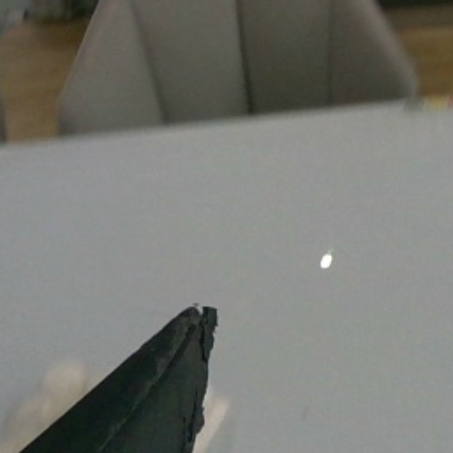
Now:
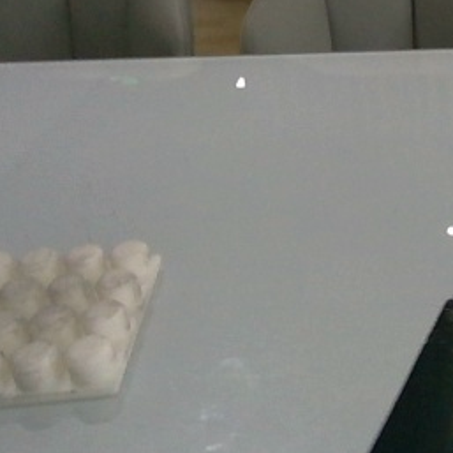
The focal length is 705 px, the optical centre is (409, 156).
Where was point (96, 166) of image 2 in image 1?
out of view
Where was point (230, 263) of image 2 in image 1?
[40, 397]
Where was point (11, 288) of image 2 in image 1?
out of view
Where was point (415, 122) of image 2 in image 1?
[246, 201]
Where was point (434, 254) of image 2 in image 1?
[265, 357]
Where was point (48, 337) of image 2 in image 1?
out of view
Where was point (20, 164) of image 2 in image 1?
out of view
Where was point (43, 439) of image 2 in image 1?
out of view
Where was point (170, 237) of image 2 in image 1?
out of view
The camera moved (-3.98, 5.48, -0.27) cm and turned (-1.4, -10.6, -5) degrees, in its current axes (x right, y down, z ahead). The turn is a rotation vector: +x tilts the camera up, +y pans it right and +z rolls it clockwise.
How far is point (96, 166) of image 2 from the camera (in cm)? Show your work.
Same point in image 1: out of view, so can't triangulate
Depth ≈ 66.7 cm
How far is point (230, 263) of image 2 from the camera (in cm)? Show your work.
Same point in image 1: (40, 397)
Lens distortion: small
With the camera's turn undone = (40, 397) rotated by (1.4, 10.6, 5) degrees = (178, 336)
Shift in y = 336 - 263 = 73 px
Pixels from centre = 336 - 156 = 180 px
Depth = (focal length · move down - pixels from centre · move ahead) / shift = (705 · 5.48 - 180 · (-0.27)) / 73 = (3863.4 - (-48.6)) / 73 = 3912 / 73 = 53.6 cm
